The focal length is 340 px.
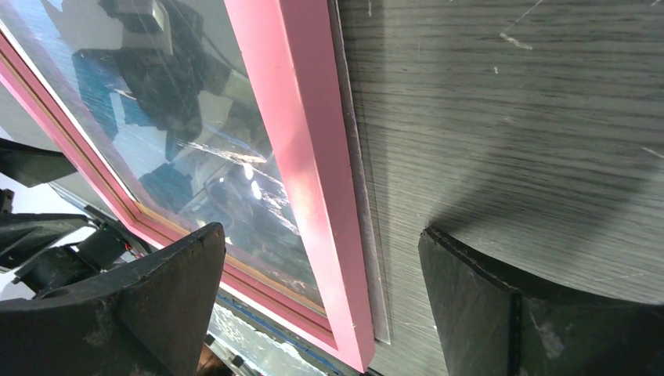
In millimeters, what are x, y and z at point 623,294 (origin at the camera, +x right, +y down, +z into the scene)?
(101, 35, 114)

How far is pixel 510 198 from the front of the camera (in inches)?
4.49

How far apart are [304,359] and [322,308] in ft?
0.725

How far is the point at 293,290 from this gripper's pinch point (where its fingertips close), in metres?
0.159

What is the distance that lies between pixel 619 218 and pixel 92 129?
0.385 meters

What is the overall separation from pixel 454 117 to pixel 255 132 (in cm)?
9.8

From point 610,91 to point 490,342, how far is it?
6.7 cm

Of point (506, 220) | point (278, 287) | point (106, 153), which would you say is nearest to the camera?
point (506, 220)

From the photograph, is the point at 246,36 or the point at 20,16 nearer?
the point at 246,36

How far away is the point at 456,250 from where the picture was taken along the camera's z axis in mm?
110

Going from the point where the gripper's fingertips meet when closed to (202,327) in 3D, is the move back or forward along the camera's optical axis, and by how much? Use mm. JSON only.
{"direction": "back", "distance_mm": 27}

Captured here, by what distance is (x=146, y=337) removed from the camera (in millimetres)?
85

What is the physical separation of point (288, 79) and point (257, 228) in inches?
6.31

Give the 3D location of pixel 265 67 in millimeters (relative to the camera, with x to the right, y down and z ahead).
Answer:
(-20, -40, 109)

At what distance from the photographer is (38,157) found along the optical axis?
34.7cm

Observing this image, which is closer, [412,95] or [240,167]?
[412,95]

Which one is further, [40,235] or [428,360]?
[40,235]

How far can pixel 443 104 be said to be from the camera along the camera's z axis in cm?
10.5

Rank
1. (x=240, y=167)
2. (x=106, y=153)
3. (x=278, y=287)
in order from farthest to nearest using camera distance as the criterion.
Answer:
(x=106, y=153) > (x=278, y=287) > (x=240, y=167)

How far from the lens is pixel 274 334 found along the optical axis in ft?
1.504

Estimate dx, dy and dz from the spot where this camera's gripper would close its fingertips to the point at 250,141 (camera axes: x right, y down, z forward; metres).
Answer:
(-0.038, -0.045, 0.028)

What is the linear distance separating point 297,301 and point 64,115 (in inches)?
11.58

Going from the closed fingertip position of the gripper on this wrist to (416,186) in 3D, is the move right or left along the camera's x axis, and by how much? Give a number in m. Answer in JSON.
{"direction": "right", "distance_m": 0.038}

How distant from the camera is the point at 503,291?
79 millimetres

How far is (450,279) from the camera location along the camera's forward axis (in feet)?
0.368

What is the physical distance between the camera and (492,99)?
96 mm

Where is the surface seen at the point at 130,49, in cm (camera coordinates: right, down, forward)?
(-11.0, -7.9, 18.6)
